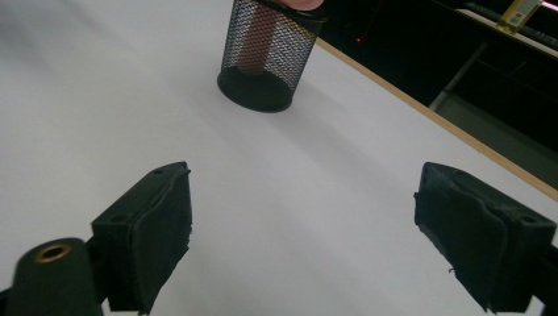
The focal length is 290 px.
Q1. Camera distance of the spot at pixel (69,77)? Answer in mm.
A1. 229

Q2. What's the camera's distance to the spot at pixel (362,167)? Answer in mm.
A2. 269

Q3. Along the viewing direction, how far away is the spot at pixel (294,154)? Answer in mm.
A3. 250

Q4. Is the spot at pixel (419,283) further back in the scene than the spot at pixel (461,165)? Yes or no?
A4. No.

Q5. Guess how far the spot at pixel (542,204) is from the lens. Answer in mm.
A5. 331

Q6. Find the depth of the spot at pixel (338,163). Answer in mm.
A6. 260

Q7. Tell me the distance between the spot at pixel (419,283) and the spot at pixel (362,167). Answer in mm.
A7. 110

